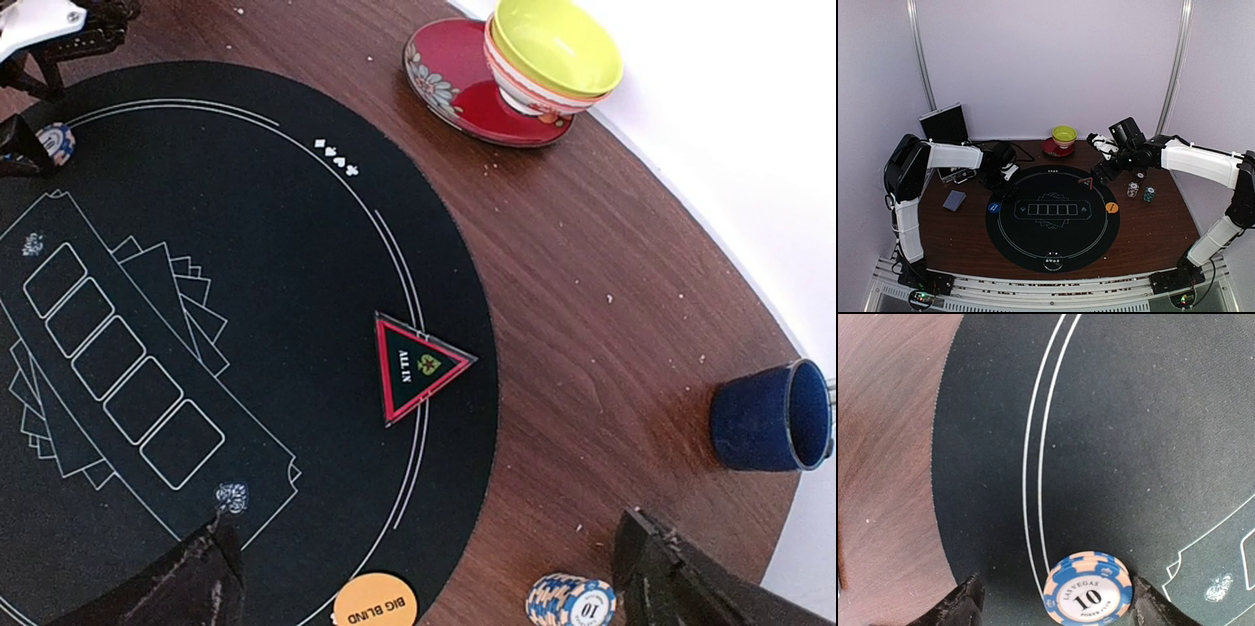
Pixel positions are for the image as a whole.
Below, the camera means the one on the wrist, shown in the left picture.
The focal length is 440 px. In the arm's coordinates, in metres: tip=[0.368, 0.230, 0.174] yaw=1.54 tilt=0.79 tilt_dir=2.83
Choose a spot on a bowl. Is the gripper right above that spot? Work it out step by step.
Bowl: pixel (552, 52)
Going straight down, the gripper lands at: (358, 494)
Error right in the image: about 0.140 m
Error up in the image: about 0.332 m
Image right, in the arm's axes = (cos(yaw), sin(yaw)) = (cos(1.54), sin(1.54)) = (0.031, 1.000)
Image up, in the arm's axes = (-sin(yaw), cos(yaw)) = (-1.000, 0.031)
Move = error right * image right + error up * image up = 0.140 * (0.031, 1.000) + 0.332 * (-1.000, 0.031) = (-0.328, 0.150) m
Goal = tip + move = (0.368, 0.230) + (-0.328, 0.150) = (0.040, 0.380) m
Length of the move = sqrt((-0.328)^2 + 0.150^2) = 0.361 m
Lined up (within 0.02 m)? 0.361 >= 0.02, so no
